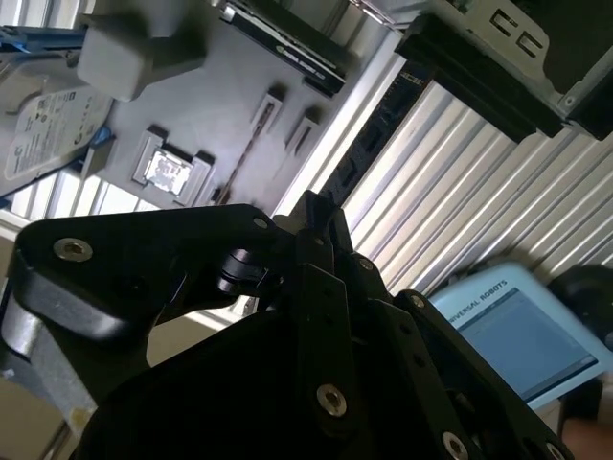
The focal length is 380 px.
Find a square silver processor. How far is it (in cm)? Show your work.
Location: (167, 172)
Edge pixels: (149, 163), (186, 182)
Apparent size = sqrt((186 - 149)^2 + (182 - 163)^2) = 42 px
Real size: about 3.6 cm
Depth = focal length * real size / apparent size = 380 * 3.6 / 42 = 32.6 cm
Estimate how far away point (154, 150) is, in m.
0.339
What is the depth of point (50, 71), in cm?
22.4
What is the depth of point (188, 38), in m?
0.305
